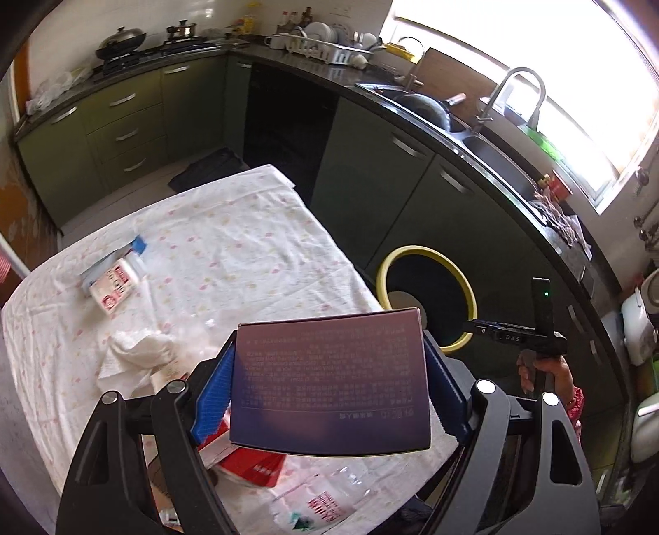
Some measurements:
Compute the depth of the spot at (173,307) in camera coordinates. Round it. Around 28 centimetres.
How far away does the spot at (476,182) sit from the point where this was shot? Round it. Looks like 60 centimetres.
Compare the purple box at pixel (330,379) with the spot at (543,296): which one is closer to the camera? Going with the purple box at pixel (330,379).
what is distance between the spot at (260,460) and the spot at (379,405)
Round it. ~17 centimetres
